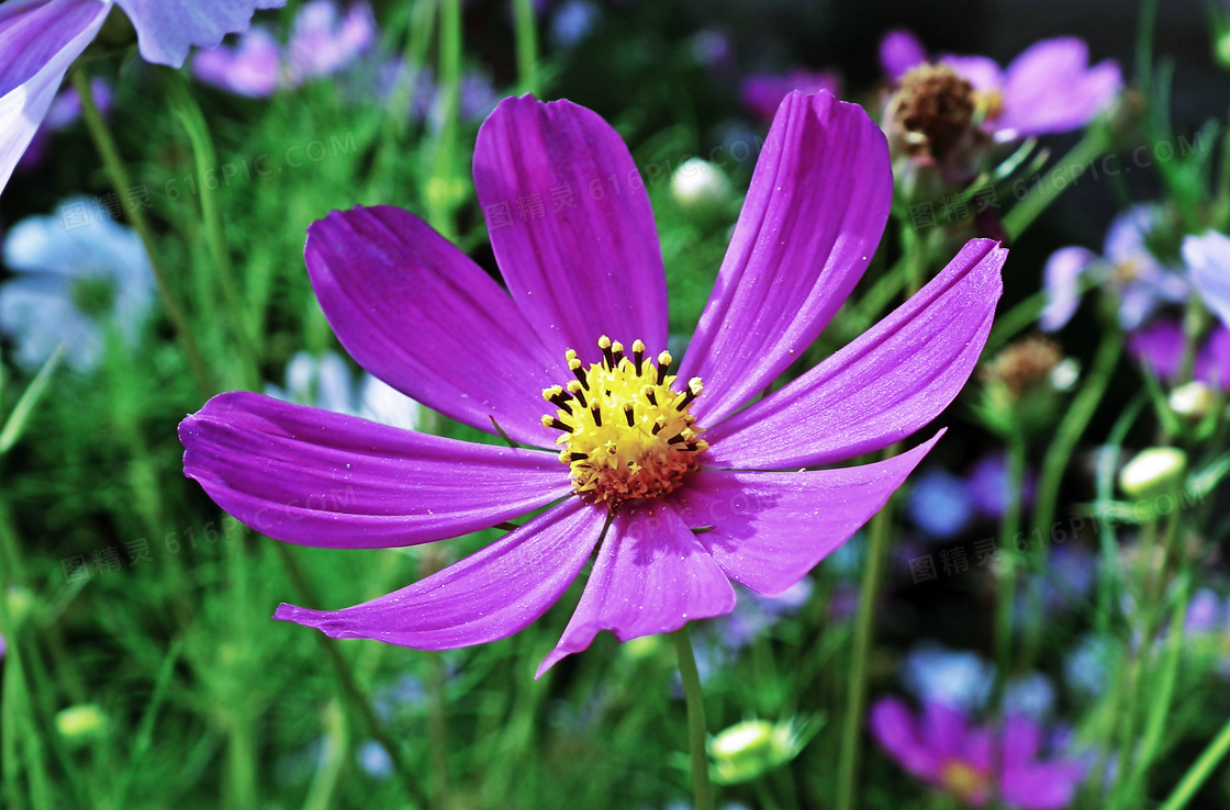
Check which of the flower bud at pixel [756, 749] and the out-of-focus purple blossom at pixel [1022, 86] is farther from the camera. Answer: The more distant is the out-of-focus purple blossom.
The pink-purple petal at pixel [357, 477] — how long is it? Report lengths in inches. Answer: I'd put the pink-purple petal at pixel [357, 477] at 1.3 in.
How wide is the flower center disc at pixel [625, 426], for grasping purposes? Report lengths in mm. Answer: I'd estimate 15 mm.
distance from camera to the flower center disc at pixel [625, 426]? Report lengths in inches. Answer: The camera is 6.2 in from the flower center disc at pixel [625, 426].
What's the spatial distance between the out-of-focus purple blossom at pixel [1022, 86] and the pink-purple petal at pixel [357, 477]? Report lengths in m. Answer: approx 0.152 m
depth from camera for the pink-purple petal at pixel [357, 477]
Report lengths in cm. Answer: 14.6 cm, roughly.
